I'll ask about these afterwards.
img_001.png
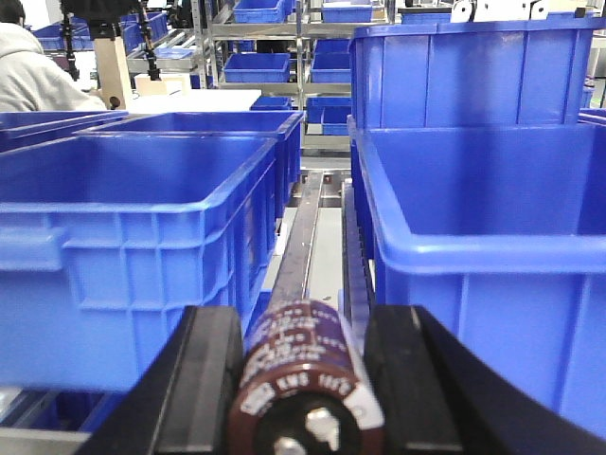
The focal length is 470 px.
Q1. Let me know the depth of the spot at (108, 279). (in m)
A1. 0.341

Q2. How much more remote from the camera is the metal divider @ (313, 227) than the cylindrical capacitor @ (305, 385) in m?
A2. 0.660

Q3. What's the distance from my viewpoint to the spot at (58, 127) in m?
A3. 0.879

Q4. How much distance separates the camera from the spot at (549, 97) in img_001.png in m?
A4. 0.651

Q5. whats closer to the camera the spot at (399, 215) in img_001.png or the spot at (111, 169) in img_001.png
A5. spot at (399, 215) in img_001.png

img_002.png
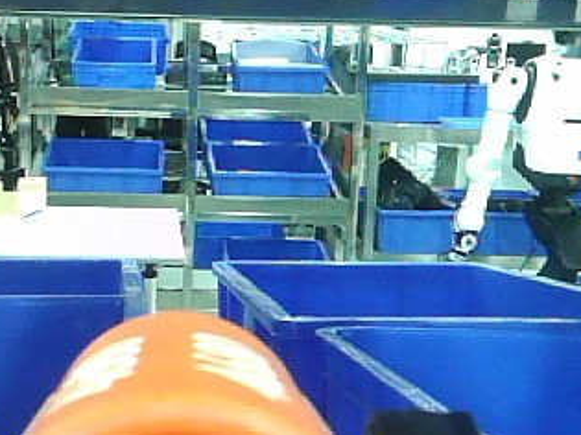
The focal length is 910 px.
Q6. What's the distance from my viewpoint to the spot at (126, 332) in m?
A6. 0.135

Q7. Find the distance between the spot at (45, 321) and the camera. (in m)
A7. 0.631

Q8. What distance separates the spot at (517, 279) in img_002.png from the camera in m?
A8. 1.052

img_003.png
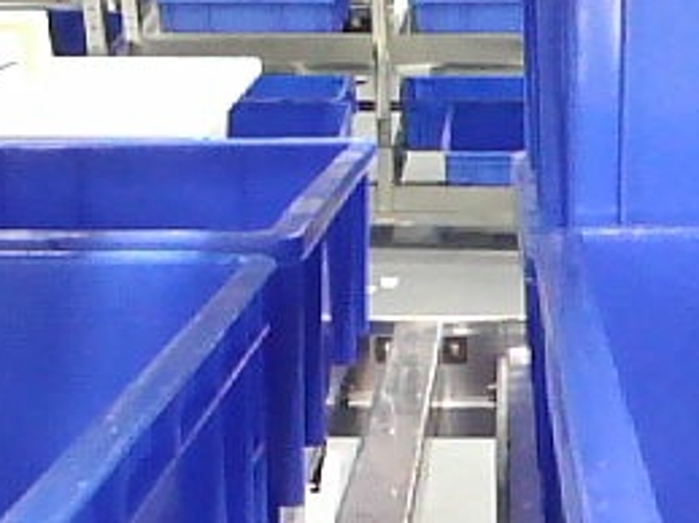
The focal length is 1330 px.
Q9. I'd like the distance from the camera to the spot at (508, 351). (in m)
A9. 1.088

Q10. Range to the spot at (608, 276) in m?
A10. 0.571

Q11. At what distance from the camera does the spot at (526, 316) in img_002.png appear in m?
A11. 1.025

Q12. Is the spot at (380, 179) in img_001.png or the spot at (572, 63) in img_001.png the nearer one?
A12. spot at (380, 179) in img_001.png

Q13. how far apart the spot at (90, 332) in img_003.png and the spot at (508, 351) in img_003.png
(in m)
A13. 0.536

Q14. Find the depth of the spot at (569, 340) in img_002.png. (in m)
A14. 0.705

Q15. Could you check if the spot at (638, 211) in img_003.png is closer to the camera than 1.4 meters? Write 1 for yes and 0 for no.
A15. 1

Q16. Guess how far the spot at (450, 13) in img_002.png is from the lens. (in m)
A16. 1.034

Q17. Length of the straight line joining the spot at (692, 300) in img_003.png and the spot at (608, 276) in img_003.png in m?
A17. 0.037

